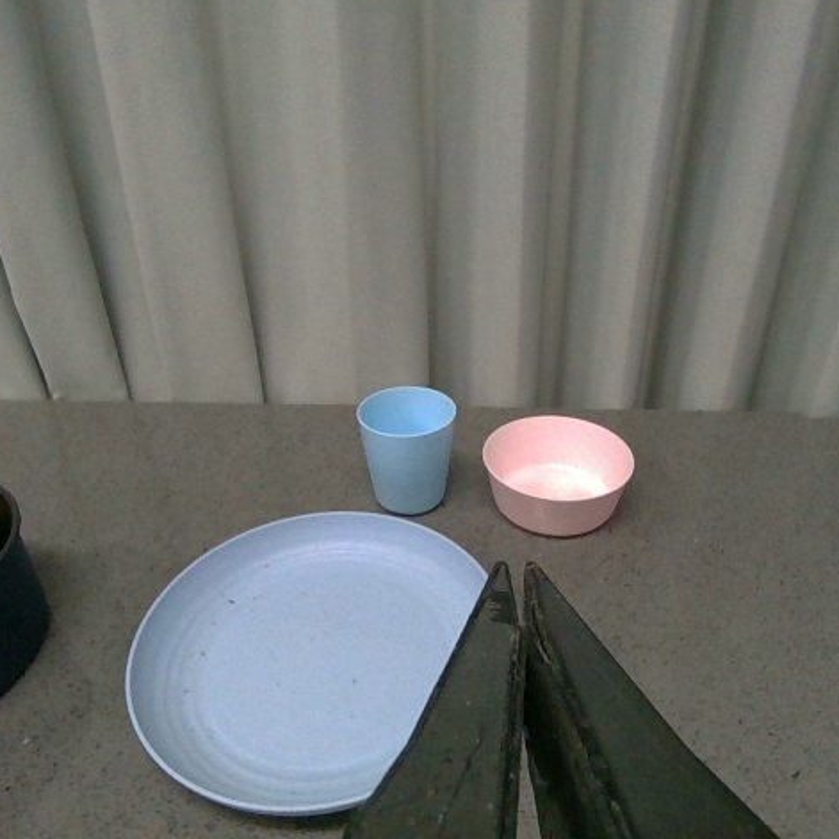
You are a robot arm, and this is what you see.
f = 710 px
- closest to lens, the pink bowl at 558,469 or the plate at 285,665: plate
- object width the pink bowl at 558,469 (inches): 4.4
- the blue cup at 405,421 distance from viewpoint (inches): 23.2
